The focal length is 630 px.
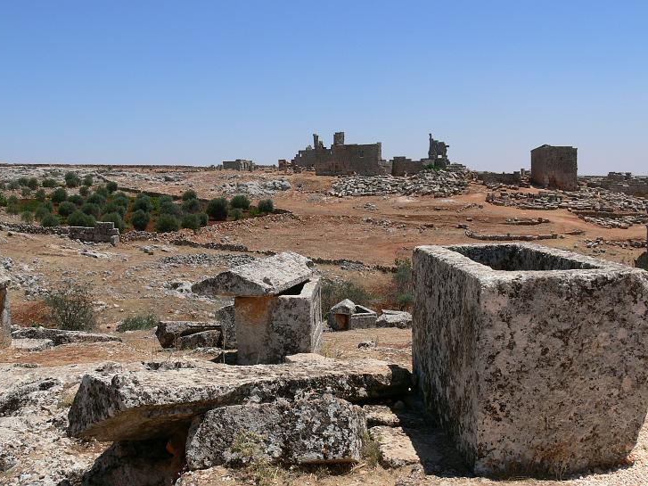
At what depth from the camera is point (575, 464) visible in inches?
152

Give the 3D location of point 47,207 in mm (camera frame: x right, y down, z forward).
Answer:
(-14712, -1898, 33587)

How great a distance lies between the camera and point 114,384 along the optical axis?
3.90 m

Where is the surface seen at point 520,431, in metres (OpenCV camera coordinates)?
(1.16, 1.11, 3.77)

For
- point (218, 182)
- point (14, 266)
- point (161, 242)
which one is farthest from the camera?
point (218, 182)

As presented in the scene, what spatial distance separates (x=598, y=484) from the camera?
12.0ft

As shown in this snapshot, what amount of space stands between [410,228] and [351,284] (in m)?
12.5

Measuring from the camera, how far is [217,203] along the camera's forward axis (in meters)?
34.1

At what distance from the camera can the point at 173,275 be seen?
1852cm

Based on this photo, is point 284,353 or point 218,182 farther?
point 218,182

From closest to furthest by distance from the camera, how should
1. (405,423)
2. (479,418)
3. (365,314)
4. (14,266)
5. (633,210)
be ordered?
1. (479,418)
2. (405,423)
3. (365,314)
4. (14,266)
5. (633,210)

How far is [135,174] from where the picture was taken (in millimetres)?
54942

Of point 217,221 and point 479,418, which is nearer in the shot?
point 479,418

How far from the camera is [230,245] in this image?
24.7 metres

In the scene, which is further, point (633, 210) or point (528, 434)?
point (633, 210)

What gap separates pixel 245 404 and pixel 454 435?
1388 mm

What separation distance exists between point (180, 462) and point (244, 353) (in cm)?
327

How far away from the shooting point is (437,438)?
434cm

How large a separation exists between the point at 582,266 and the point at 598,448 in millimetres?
1279

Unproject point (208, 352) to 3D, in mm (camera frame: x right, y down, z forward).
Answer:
(-1626, 1537, 8877)

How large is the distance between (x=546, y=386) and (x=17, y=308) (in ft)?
44.6

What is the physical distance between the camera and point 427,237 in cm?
2784

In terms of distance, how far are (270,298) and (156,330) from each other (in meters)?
3.23
